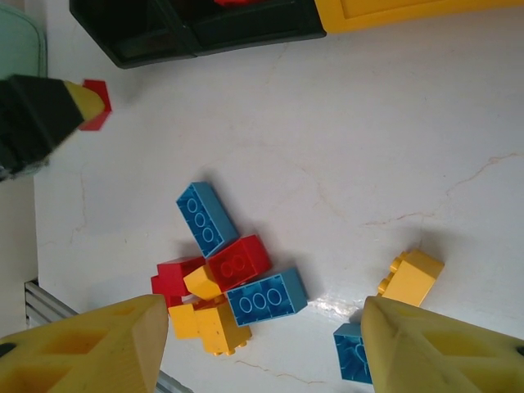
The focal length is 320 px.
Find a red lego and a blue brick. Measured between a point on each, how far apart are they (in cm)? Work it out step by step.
Red lego: at (244, 259), depth ≈ 26.4 cm
Blue brick: at (214, 231), depth ≈ 28.5 cm
Gap across the image ≈ 3.5 cm
Depth gap = 28.5 - 26.4 = 2.1 cm
Distance = sqrt(gap across the image^2 + depth gap^2) = sqrt(3.5^2 + 2.1^2) = 4.1 cm
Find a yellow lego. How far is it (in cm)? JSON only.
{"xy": [415, 270], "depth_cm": 17.6}
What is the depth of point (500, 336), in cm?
6.8
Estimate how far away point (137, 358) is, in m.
0.074
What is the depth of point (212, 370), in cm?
33.2
